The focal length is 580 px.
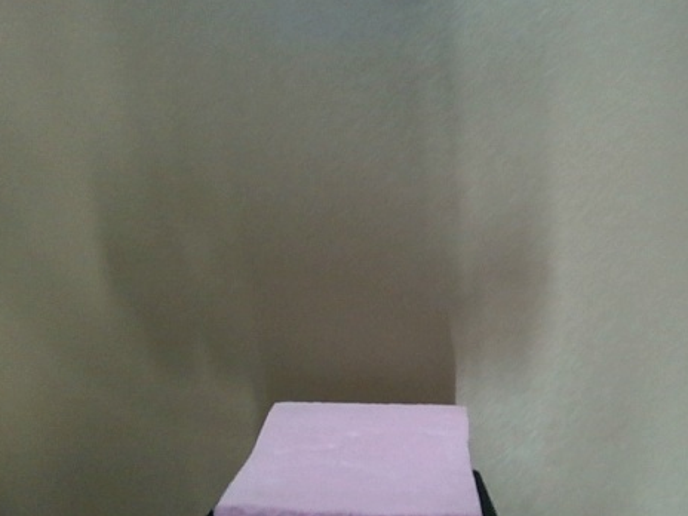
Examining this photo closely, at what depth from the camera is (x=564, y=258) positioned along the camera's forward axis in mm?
177

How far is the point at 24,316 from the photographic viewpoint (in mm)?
210

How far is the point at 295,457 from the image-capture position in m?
0.137

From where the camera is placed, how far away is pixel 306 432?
151 mm

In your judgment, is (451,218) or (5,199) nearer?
(451,218)

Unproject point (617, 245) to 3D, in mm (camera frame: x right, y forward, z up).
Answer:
(86, 174, 4)

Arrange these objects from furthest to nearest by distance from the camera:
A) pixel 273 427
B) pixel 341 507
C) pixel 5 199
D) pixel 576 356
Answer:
pixel 5 199 → pixel 576 356 → pixel 273 427 → pixel 341 507

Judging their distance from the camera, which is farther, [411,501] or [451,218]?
[451,218]

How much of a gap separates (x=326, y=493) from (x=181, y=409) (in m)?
0.098

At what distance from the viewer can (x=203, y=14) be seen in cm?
18.8

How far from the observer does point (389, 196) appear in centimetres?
18.4

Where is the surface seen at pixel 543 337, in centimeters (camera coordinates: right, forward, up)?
(6.5, 18.0, -2.6)

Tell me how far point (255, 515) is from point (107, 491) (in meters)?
0.121

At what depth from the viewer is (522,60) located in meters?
0.173

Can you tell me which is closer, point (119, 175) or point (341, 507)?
point (341, 507)

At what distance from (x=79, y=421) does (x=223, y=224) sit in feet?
0.298

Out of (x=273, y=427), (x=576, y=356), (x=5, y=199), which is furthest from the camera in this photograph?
(x=5, y=199)

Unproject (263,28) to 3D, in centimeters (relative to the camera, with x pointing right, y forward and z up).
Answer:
(-2.4, 18.5, 7.0)

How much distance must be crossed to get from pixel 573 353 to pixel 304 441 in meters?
0.093

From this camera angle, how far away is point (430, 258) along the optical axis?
0.184 meters

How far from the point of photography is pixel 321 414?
0.162 m

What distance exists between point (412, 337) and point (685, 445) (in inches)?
3.85

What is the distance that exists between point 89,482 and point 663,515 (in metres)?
0.204
